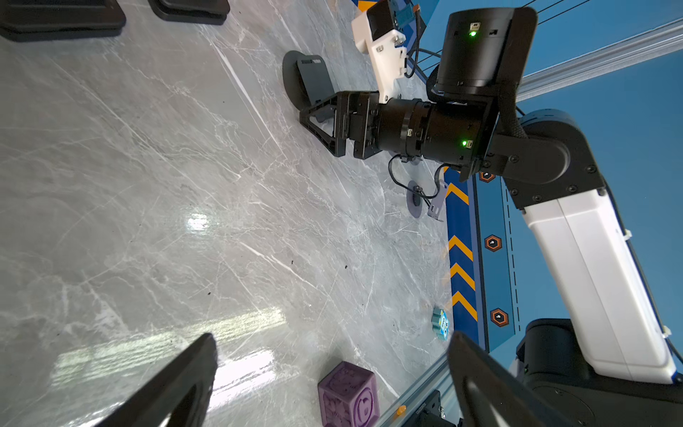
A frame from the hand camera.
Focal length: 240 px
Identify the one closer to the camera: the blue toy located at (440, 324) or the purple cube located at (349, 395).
the purple cube
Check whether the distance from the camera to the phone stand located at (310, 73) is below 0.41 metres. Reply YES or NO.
YES
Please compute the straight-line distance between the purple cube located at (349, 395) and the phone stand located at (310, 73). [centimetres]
38.1 centimetres
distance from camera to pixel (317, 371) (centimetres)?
30.9 centimetres
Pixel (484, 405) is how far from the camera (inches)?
3.1 inches
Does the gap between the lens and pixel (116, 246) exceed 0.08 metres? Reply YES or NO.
YES
